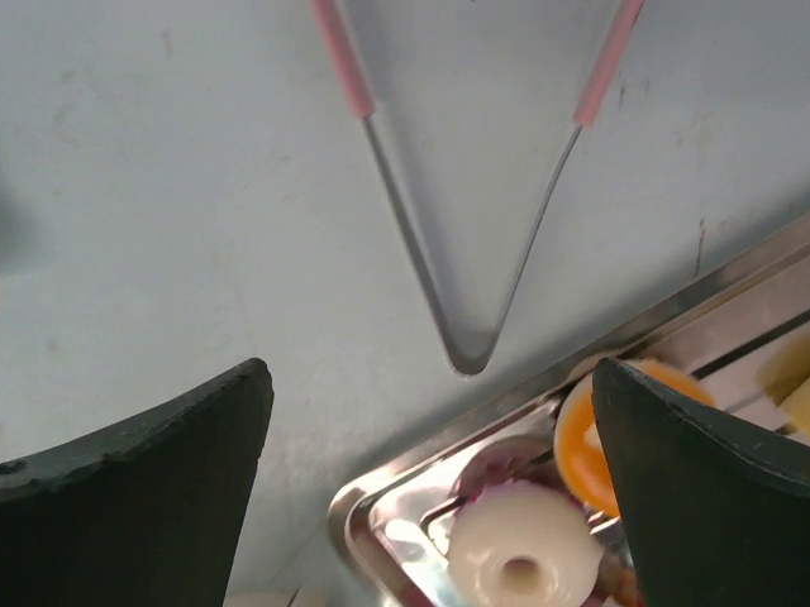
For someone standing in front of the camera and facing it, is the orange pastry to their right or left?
Left.
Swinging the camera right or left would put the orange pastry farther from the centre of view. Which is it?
Left.
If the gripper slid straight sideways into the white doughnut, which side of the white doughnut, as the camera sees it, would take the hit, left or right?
Left.
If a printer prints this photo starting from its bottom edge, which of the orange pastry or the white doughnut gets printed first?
The white doughnut.
